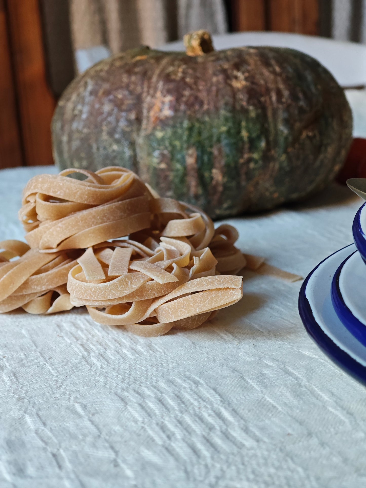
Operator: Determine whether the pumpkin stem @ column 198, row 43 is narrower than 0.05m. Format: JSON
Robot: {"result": true}
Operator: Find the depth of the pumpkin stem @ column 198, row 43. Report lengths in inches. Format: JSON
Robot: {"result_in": 27.9}
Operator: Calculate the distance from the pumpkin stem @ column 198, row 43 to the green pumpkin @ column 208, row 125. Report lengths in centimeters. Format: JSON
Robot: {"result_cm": 9.4}
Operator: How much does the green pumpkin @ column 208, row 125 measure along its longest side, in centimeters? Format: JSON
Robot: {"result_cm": 26.1}
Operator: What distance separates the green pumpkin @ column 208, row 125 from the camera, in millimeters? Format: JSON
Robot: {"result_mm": 664}
